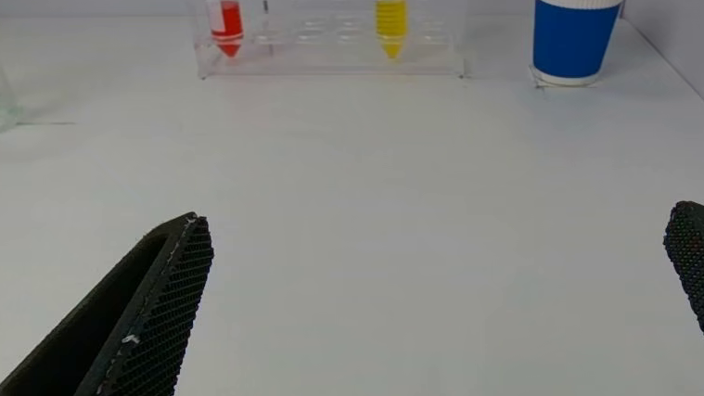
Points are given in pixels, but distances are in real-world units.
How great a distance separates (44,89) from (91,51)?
8.7 cm

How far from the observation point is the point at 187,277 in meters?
0.112

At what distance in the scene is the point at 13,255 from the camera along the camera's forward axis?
351 millimetres

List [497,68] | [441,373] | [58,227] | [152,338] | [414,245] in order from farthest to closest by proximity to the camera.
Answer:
[497,68], [58,227], [414,245], [441,373], [152,338]

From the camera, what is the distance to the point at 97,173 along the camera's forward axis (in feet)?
1.392

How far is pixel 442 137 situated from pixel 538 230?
127 millimetres

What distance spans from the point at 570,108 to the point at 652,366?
0.273 m

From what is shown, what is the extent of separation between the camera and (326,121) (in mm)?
477

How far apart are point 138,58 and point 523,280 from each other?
44.7 cm

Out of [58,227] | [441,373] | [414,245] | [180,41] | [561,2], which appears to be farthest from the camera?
[180,41]

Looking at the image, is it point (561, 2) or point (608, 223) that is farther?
point (561, 2)

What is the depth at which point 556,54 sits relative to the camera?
50.4cm

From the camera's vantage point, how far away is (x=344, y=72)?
1.826 feet

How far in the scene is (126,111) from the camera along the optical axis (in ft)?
1.655

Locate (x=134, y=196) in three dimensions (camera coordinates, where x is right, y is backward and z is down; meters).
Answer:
(-0.139, -0.400, 0.000)

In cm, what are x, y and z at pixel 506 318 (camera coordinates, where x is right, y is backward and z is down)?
(7.7, -29.0, 6.0)

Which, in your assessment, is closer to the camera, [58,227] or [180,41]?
[58,227]

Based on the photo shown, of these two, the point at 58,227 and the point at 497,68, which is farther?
the point at 497,68

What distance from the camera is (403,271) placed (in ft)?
1.065

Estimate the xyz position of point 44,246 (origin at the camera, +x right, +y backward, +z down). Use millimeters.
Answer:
(-176, -357, 29)

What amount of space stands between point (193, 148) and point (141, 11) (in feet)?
1.121

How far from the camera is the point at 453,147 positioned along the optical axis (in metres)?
0.436

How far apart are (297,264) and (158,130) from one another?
202mm
